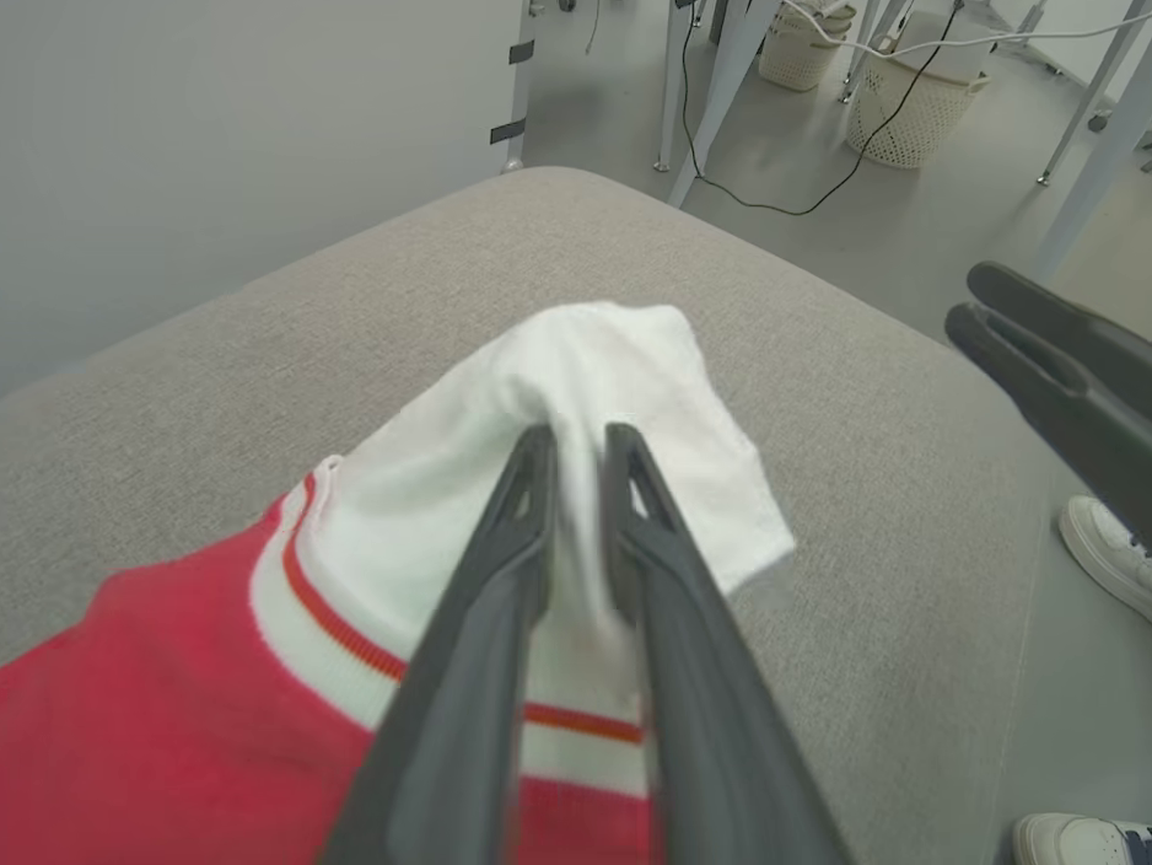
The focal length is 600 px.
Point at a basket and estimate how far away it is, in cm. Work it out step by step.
Pixel: (904, 144)
Edges: (906, 169), (922, 77)
Size in the image = √((922 − 906)² + (169 − 77)²) = 93 px
Actual size ≈ 25.8 cm
Depth = focal length × actual size / size in the image = 600 × 25.8 / 93 = 166.5 cm
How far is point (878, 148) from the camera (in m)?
1.779
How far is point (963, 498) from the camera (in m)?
0.386
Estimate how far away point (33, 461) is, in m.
0.260
